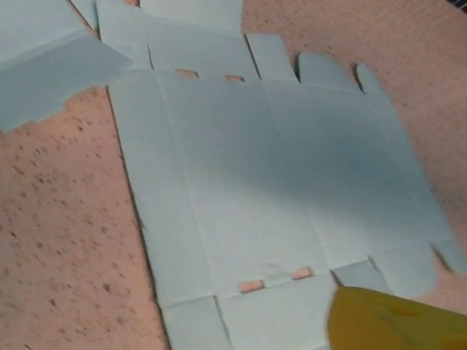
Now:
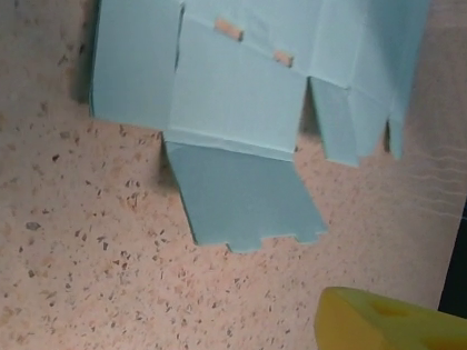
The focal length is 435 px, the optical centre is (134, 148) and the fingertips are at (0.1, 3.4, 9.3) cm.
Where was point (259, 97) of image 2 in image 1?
[298, 313]
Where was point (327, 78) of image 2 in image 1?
[347, 262]
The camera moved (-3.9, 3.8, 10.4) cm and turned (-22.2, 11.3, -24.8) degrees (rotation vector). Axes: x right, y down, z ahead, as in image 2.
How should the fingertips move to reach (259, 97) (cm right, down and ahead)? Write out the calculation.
Match in image 1: (298, 313)
Lens distortion: small
Without the rotation = (298, 313) rotated by (22.2, -11.3, 24.8) degrees = (159, 168)
Parallax in x = 159 − 259 = -100 px
Pixels from centre = 159 − 134 = 25 px
Depth = (focal length × move right − pixels from centre × move ahead) / parallax = (435 × (-3.9) − 25 × 10.4) / (-100) = (-1696.5 − 260) / (-100) = -1956.5 / (-100) = 19.6 cm
Right of the camera = (x − centre x) × depth / focal length = (259 − 134) × 19.6 / 435 = 5.6 cm
Down from the camera = (y − centre y) × depth / focal length = (97 − 148) × 19.6 / 435 = -2.3 cm
Offset = (right, down, depth) − fingertips = (5.6, -2.3, 19.6) − (0.1, 3.4, 9.3) = (5.5, -5.7, 10.3) cm
Would the fingertips close on that exact spot? no
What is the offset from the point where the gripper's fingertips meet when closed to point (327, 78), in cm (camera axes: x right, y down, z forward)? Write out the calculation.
Match in image 1: (347, 262)
Lens distortion: small
Without the rotation = (347, 262) rotated by (22.2, -11.3, 24.8) degrees = (218, 146)
Parallax in x = 218 − 327 = -109 px
Pixels from centre = 218 − 134 = 84 px
Depth = (focal length × move right − pixels from centre × move ahead) / parallax = (435 × (-3.9) − 84 × 10.4) / (-109) = (-1696.5 − 873.6) / (-109) = -2570.1 / (-109) = 23.6 cm
Right of the camera = (x − centre x) × depth / focal length = (327 − 134) × 23.6 / 435 = 10.5 cm
Down from the camera = (y − centre y) × depth / focal length = (78 − 148) × 23.6 / 435 = -3.8 cm
Offset = (right, down, depth) − fingertips = (10.5, -3.8, 23.6) − (0.1, 3.4, 9.3) = (10.4, -7.2, 14.3) cm
Would the fingertips close on that exact spot? no
